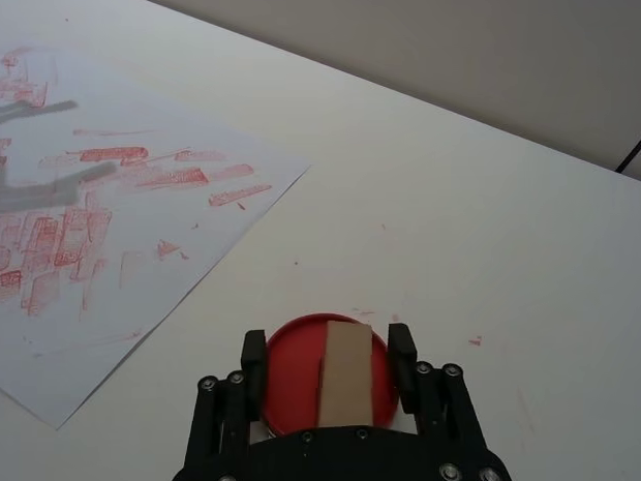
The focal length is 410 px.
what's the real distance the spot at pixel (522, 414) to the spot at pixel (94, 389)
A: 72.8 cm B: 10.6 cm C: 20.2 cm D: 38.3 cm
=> C
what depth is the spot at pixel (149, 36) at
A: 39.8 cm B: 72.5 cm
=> A
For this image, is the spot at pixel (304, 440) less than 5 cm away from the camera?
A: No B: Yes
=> A
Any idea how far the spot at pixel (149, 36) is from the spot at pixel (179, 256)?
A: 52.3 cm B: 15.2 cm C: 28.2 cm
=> C
